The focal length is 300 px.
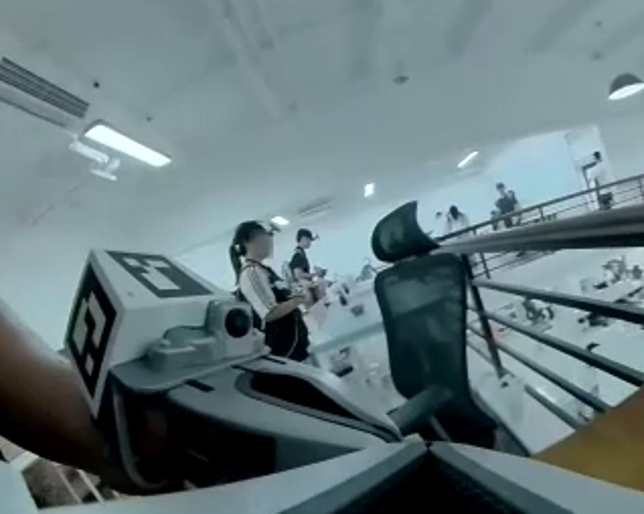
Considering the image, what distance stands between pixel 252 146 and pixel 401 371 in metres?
4.175

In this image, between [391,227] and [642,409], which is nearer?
[642,409]

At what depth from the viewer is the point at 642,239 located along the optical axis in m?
0.343

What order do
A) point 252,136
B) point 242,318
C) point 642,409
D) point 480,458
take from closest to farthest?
1. point 480,458
2. point 242,318
3. point 642,409
4. point 252,136

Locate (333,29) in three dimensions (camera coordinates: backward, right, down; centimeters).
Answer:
(-318.2, -3.8, -256.0)

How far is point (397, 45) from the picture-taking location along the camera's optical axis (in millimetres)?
3557

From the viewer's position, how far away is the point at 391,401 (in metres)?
2.158

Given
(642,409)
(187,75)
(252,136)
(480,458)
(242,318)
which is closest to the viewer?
(480,458)

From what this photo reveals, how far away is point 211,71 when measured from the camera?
3.317 metres

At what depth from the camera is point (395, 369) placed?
1134mm

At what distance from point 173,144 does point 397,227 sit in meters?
4.124

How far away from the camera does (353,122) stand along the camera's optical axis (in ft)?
14.274

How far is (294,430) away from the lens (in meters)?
0.119

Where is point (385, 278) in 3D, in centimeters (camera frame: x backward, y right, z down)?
(-118.5, 24.5, 8.2)

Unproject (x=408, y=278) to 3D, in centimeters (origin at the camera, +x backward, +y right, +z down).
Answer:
(-105.7, 30.0, 7.3)

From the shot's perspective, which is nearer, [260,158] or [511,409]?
[511,409]

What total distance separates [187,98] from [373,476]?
4298 mm

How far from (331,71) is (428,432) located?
4257 millimetres

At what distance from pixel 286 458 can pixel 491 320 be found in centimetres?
161.4

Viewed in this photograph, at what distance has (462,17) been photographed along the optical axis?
10.361ft

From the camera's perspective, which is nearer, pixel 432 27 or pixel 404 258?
pixel 404 258

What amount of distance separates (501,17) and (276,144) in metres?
3.548

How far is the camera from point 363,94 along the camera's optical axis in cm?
420.6
